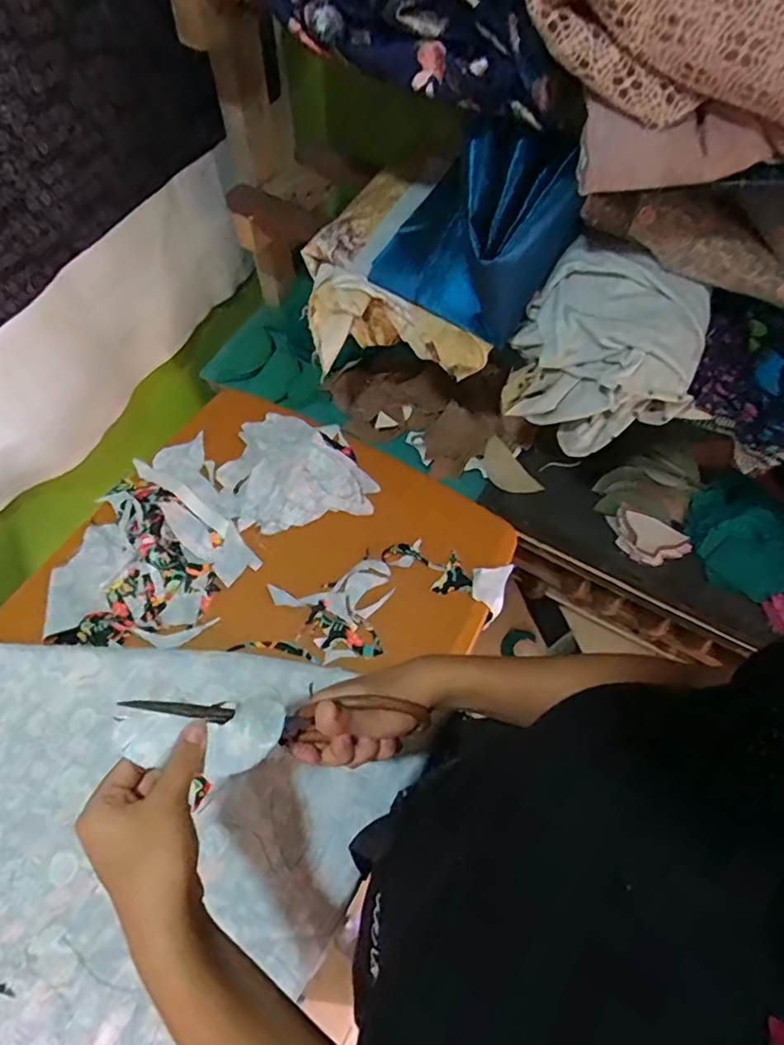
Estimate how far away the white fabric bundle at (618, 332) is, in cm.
62.4
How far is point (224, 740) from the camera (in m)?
0.363
